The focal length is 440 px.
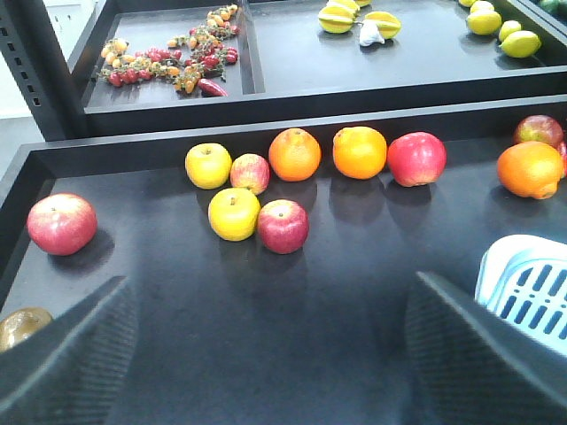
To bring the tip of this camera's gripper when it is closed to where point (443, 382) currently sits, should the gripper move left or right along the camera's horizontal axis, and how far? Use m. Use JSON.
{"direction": "right", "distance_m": 0.038}

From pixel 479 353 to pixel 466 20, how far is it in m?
1.355

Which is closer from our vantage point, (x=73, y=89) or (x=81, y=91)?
(x=73, y=89)

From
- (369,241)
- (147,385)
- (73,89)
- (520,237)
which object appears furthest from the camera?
(73,89)

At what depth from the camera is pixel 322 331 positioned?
564 mm

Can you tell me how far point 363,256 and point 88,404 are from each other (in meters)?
0.590

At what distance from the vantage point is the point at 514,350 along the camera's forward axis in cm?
8.1

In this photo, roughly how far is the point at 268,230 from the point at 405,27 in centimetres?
87.4

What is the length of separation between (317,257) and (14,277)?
0.444m

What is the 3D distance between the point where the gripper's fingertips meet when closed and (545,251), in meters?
0.328

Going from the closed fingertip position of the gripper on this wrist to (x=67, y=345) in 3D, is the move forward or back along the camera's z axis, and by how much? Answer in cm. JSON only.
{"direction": "back", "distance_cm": 3.8}

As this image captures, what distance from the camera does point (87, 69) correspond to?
1066 mm

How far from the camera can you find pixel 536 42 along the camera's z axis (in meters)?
1.027

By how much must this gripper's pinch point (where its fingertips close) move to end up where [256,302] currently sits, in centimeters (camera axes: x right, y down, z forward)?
(-2.3, 11.9, 47.9)

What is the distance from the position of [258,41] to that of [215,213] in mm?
716

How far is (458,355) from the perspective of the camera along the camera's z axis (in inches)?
3.67

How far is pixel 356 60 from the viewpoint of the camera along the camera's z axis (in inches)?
43.37

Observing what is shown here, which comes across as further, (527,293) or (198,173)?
(198,173)

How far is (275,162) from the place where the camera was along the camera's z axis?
752 mm

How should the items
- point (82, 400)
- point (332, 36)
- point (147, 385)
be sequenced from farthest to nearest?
1. point (332, 36)
2. point (147, 385)
3. point (82, 400)

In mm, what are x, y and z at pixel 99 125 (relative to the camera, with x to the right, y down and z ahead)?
(-338, -134, 864)

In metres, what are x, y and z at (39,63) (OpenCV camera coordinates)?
(-0.375, -0.209, 0.712)

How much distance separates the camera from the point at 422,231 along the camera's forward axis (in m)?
0.684

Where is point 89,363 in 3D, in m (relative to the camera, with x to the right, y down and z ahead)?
(-0.037, 0.035, 0.090)

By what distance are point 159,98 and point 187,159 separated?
12.68 inches

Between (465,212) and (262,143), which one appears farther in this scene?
(262,143)

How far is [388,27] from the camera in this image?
113.5cm
